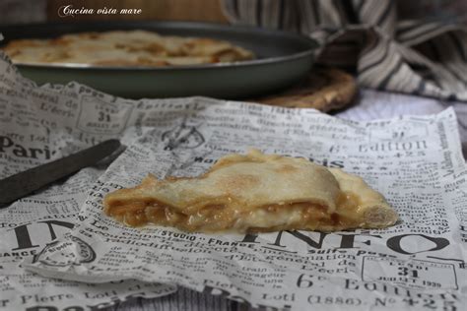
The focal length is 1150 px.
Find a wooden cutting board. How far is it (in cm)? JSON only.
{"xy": [316, 92], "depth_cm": 80.3}
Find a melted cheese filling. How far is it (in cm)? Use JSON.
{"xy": [239, 217], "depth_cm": 55.9}
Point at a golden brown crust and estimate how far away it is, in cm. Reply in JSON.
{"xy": [255, 198], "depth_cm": 56.5}
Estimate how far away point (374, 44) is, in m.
0.893
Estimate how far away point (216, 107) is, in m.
0.723
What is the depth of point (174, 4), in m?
1.044
